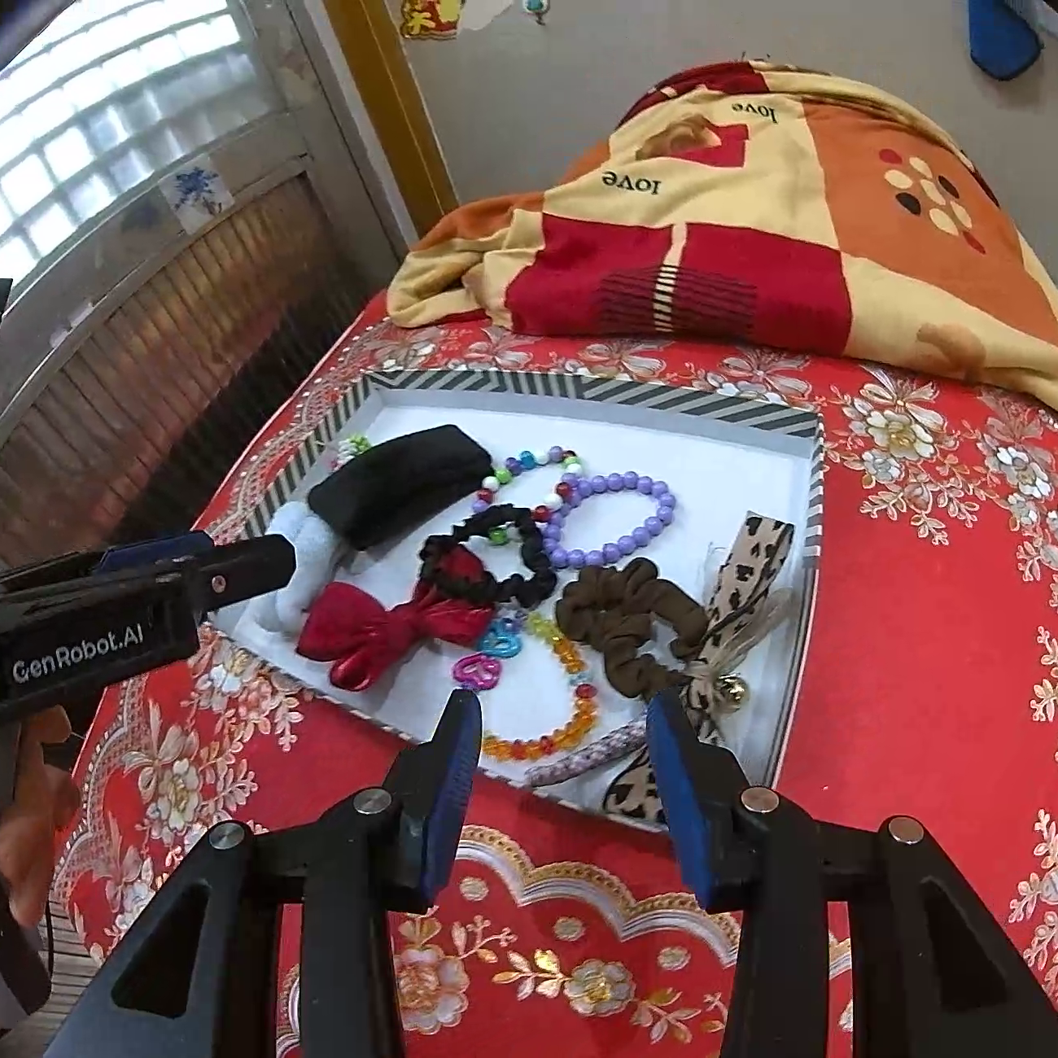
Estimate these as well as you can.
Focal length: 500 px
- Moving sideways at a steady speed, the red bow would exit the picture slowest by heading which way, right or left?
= right
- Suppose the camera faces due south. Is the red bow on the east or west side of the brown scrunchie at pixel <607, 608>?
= east
